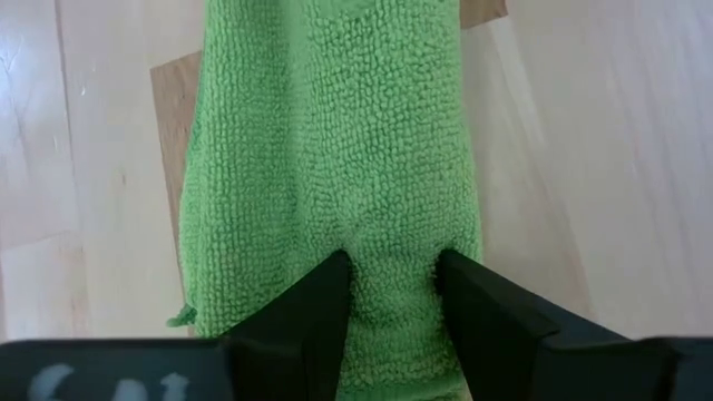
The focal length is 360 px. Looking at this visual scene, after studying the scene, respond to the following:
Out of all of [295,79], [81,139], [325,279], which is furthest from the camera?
[81,139]

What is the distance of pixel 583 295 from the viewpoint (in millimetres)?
95

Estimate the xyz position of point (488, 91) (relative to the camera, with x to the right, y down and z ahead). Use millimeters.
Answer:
(37, -32, 102)

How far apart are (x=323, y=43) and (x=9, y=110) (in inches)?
5.49

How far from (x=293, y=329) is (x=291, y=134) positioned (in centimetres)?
6.4

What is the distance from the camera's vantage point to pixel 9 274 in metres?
0.144

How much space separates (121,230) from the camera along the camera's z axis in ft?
0.431

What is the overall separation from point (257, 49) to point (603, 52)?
0.098 m

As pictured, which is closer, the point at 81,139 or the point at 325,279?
the point at 325,279

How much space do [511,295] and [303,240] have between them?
0.058 m

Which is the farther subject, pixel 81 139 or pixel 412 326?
pixel 81 139

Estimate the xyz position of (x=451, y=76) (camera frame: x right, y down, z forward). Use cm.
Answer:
(2.5, -3.5, 9.7)

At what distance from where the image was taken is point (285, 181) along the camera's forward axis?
108mm

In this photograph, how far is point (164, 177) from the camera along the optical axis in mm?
130

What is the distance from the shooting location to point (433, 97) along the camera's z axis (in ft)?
0.315

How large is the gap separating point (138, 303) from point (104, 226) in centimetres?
3.2

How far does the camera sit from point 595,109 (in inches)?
3.77

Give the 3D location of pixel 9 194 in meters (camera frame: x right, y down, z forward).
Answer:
(-0.141, -0.004, 0.144)

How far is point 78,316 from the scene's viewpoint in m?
0.135

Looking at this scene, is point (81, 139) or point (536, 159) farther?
point (81, 139)

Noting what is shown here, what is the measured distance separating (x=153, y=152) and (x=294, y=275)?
0.073 m

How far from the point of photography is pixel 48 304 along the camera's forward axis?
13.9 centimetres

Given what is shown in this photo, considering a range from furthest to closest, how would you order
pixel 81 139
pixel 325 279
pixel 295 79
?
pixel 81 139 → pixel 295 79 → pixel 325 279
